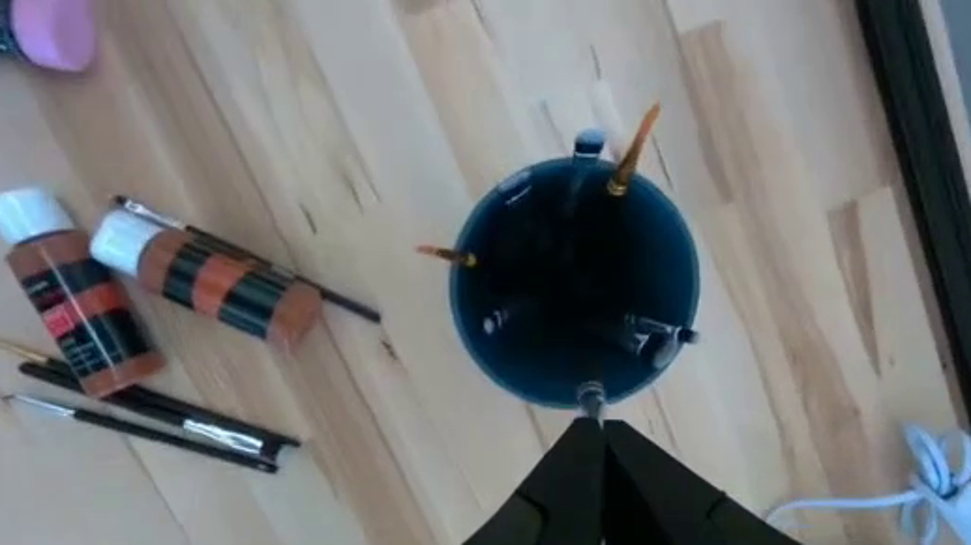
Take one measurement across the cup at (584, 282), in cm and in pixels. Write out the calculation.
True span ≈ 8.4 cm
Edges: (450, 282), (698, 282)
Apparent span = 698 − 450 = 248 px
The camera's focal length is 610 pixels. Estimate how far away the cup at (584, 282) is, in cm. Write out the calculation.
Depth = focal length × true span / apparent span = 610 × 8.4 / 248 = 20.7 cm
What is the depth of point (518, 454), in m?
0.346
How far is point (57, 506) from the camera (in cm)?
32.4
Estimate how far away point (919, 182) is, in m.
0.335
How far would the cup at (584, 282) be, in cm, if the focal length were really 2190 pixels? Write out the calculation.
Depth = focal length × true span / apparent span = 2190 × 8.4 / 248 = 74.2 cm
